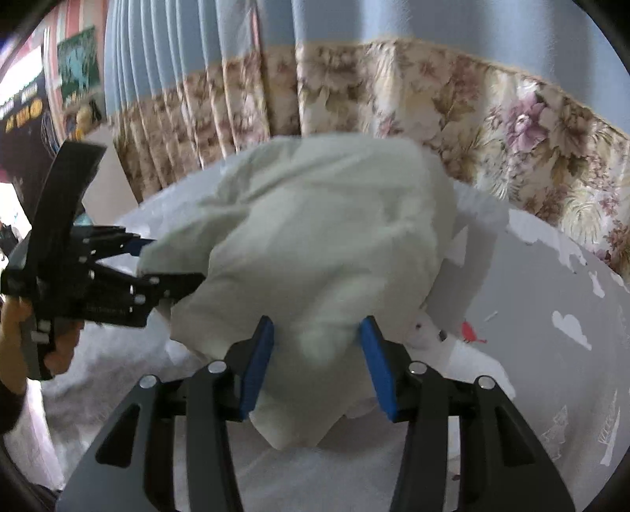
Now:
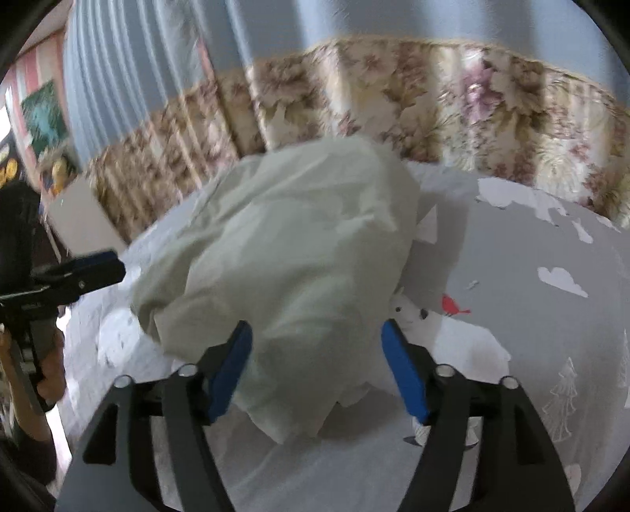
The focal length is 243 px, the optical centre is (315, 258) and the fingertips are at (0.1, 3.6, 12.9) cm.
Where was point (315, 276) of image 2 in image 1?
[346, 279]
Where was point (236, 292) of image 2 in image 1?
[261, 282]
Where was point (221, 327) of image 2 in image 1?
[240, 319]
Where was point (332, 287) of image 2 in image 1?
[361, 293]
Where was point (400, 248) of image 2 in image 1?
[433, 264]
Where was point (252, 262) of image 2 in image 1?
[283, 252]
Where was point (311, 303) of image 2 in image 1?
[338, 306]
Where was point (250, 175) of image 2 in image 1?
[287, 157]
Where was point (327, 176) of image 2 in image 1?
[370, 174]
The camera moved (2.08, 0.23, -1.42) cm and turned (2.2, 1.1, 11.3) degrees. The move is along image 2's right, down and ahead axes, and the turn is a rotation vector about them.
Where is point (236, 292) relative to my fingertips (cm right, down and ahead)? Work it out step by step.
In image 1: (261, 282)
Lens distortion: too large to triangulate
Estimated depth ≈ 15.2 cm
Right of the camera ≈ -5.2 cm
Down from the camera ≈ 2.2 cm
Offset = (right, down, depth) - fingertips = (-5.2, 2.2, 15.2) - (0.1, 3.6, 12.9) = (-5.3, -1.4, 2.3) cm
Would closing now pinch that exact spot? no
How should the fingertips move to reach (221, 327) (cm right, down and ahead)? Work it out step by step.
In image 1: (240, 319)
Lens distortion: too large to triangulate
Estimated depth ≈ 14.9 cm
Right of the camera ≈ -6.3 cm
Down from the camera ≈ 4.6 cm
Offset = (right, down, depth) - fingertips = (-6.3, 4.6, 14.9) - (0.1, 3.6, 12.9) = (-6.4, 1.0, 2.0) cm
Would closing now pinch that exact spot? no
